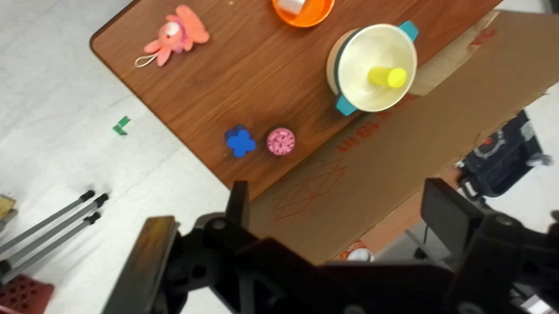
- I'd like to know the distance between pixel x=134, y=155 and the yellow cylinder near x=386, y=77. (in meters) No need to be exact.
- 1.01 metres
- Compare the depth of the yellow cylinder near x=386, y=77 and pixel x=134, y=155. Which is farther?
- pixel x=134, y=155
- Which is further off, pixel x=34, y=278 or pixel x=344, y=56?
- pixel x=34, y=278
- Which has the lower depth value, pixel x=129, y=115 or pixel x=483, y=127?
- pixel x=483, y=127
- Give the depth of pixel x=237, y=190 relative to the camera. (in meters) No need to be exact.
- 0.14 metres
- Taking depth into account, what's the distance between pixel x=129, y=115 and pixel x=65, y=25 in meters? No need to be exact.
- 0.33 metres
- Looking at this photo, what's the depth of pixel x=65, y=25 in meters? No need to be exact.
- 1.01 metres
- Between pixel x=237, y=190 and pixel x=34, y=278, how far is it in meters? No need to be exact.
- 1.55 metres
